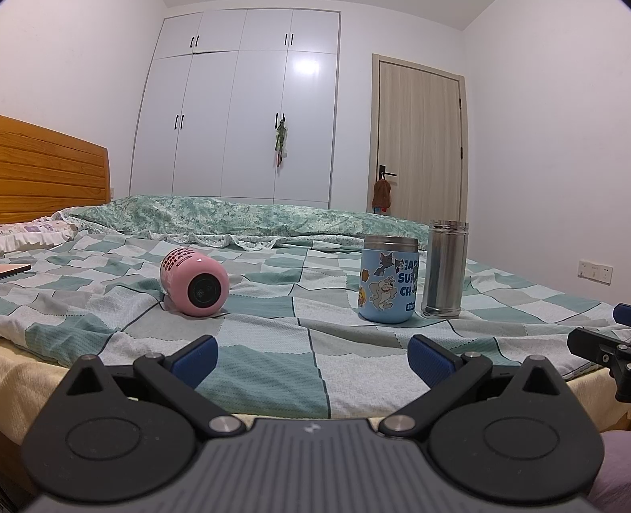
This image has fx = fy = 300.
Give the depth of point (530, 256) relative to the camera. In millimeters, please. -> approx. 1609 mm
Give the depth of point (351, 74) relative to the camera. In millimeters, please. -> approx. 2200 mm
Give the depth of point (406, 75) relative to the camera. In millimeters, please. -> approx. 2229 mm
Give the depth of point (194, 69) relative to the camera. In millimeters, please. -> approx. 2087 mm
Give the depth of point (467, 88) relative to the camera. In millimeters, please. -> approx. 2273 mm
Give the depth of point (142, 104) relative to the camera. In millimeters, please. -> approx. 2088 mm
